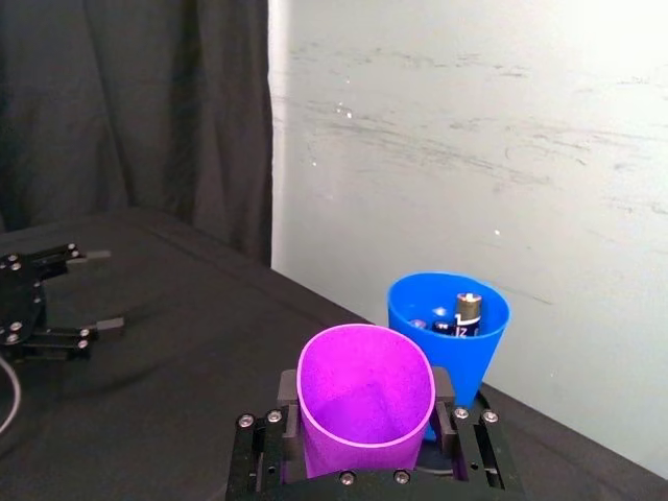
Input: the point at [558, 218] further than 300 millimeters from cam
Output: Yes.
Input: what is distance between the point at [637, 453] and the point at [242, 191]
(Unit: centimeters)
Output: Approx. 85.4 centimeters.
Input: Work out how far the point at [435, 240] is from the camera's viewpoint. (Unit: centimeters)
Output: Approx. 74.9 centimeters.
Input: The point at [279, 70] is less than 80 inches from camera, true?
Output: Yes.
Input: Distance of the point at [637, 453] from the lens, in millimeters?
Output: Approx. 632 millimeters.
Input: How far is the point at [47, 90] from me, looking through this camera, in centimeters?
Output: Approx. 64.0 centimeters.
